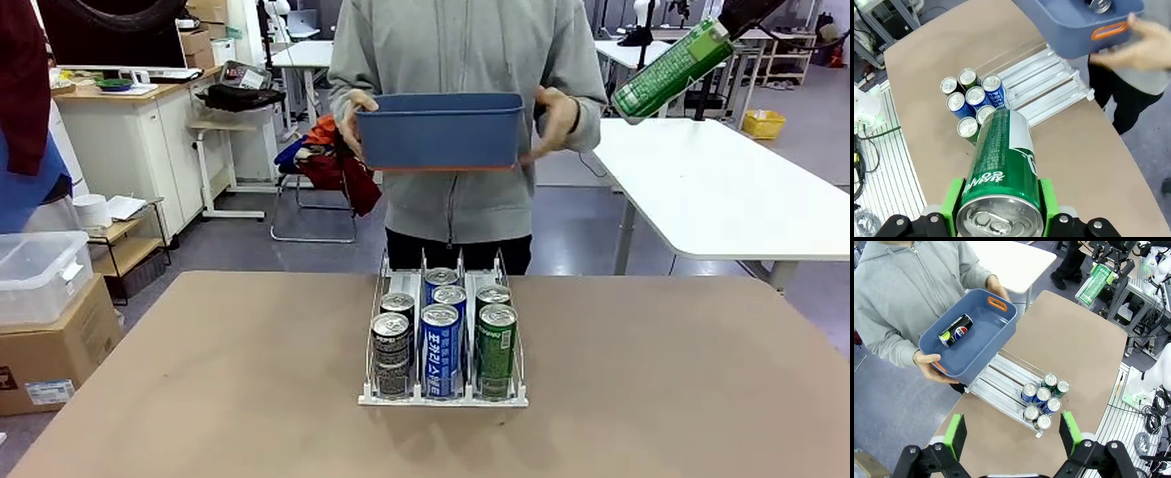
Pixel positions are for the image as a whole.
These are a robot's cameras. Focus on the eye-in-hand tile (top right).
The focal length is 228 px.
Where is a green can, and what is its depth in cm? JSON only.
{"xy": [1001, 166], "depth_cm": 12.5}
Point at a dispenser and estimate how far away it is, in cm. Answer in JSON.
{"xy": [1047, 83], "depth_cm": 67.6}
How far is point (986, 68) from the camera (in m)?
0.753
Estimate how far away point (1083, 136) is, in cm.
61.0
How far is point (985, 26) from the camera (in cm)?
81.7
